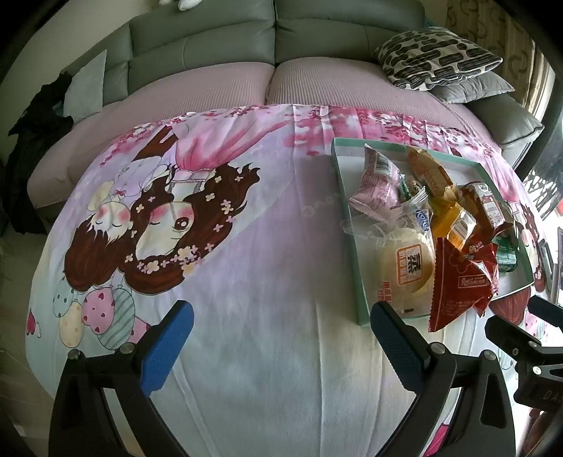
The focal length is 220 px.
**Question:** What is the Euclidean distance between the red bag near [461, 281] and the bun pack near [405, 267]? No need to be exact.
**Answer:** 0.05 meters

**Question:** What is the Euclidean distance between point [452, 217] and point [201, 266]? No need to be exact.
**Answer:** 0.26 meters

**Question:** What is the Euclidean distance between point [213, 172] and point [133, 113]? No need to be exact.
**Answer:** 0.53 meters

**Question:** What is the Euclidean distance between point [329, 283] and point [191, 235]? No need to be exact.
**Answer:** 0.16 meters

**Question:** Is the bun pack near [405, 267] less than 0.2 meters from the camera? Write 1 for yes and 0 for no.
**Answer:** 1

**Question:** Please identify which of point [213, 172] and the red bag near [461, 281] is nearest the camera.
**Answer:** The red bag near [461, 281]

